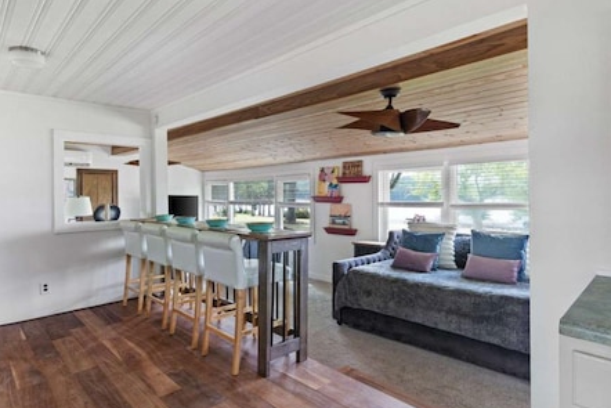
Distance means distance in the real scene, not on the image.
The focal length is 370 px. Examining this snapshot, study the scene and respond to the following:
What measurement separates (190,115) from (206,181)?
534 centimetres

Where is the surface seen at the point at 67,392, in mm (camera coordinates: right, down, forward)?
(-1545, 1213, 2281)

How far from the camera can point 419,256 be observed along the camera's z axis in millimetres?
4455

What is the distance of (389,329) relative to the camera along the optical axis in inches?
160

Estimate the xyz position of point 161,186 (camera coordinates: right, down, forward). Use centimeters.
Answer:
(-178, -22, 438)

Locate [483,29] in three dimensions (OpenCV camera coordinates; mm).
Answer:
(794, -797, 1790)

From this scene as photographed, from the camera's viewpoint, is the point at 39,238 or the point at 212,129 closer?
the point at 39,238

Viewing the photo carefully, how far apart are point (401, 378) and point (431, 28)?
2629 mm

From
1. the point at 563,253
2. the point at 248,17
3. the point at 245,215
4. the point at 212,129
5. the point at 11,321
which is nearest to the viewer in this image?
the point at 563,253

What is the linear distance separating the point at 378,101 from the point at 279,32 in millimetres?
1869

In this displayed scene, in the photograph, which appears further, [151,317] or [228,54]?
[151,317]

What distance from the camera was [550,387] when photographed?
1.64m

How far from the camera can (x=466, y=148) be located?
16.7ft

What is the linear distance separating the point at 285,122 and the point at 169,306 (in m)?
2.54

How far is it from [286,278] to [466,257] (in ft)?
8.53

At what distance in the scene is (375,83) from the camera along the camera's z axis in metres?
3.06

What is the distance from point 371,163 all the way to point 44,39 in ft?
15.3

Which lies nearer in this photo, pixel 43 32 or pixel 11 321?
pixel 43 32

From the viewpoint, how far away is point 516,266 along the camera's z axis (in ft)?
13.1

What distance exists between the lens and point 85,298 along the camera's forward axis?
3875 millimetres

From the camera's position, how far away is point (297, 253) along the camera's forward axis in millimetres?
2865

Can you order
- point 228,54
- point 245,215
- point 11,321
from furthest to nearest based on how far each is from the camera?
point 245,215, point 11,321, point 228,54

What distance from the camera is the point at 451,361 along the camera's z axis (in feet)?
11.8
